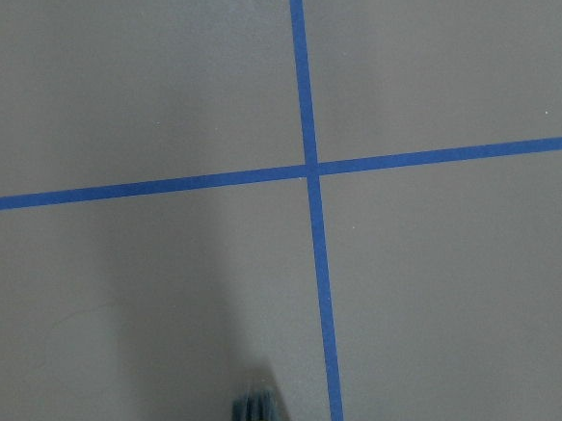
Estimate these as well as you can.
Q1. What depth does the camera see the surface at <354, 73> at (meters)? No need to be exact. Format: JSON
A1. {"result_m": 0.34}

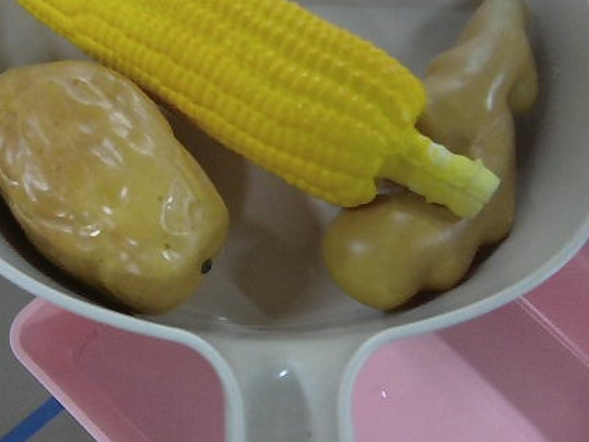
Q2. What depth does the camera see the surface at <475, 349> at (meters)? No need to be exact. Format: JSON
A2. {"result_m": 0.40}

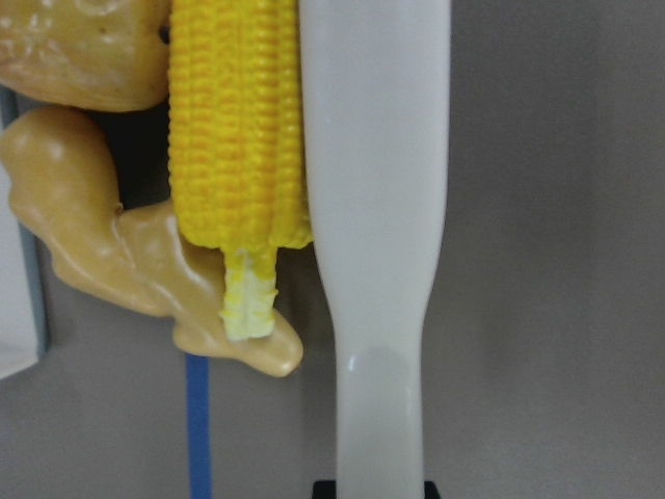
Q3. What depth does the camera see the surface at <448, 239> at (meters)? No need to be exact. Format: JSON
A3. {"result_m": 0.18}

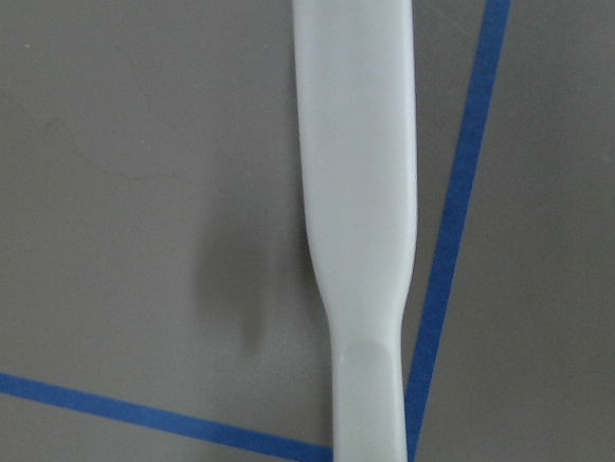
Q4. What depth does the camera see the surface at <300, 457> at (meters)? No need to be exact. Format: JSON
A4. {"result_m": 0.23}

